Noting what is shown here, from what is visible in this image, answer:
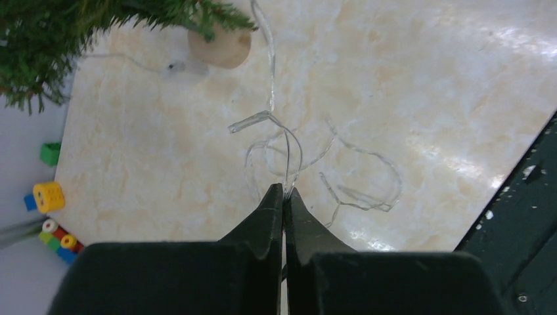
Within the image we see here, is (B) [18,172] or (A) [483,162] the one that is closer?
(A) [483,162]

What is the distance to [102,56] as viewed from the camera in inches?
20.29

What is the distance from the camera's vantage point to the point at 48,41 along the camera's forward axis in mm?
166

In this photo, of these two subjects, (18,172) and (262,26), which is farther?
(18,172)

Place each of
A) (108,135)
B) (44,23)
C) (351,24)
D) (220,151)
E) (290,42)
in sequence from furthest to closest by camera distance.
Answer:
(108,135) > (220,151) > (290,42) > (351,24) > (44,23)

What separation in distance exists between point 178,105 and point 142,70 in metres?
0.095

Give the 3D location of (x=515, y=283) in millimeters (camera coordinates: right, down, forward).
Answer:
(268, 146, 324)

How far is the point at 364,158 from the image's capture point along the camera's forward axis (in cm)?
37.2

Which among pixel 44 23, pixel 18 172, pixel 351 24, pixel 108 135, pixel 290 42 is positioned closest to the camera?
pixel 44 23

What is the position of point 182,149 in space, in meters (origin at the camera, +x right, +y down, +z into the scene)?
(-0.170, -0.014, 0.477)

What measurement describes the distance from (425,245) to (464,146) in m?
0.133

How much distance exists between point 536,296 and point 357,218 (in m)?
0.210

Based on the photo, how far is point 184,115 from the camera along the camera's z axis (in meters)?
0.466

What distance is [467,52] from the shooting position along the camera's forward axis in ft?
1.035

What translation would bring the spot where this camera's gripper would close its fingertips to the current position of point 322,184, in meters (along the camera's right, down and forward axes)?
(0.056, 0.019, 0.249)

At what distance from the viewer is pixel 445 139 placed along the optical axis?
0.336 metres

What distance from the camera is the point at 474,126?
32.3cm

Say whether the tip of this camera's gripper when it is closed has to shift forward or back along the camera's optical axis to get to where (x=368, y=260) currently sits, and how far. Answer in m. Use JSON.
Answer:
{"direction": "back", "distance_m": 0.117}

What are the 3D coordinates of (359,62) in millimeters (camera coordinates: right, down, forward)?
(97, -120, 358)

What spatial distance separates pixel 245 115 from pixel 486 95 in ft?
1.000

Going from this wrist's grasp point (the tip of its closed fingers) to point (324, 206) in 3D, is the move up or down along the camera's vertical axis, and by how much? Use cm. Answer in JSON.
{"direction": "down", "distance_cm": 5.0}

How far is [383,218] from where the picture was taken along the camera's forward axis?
1.227 ft

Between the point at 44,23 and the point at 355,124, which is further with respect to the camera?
the point at 355,124

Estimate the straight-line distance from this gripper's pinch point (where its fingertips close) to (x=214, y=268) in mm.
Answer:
117

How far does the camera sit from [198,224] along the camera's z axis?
487 millimetres

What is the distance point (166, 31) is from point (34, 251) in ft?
1.853

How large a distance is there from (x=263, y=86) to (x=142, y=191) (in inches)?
12.07
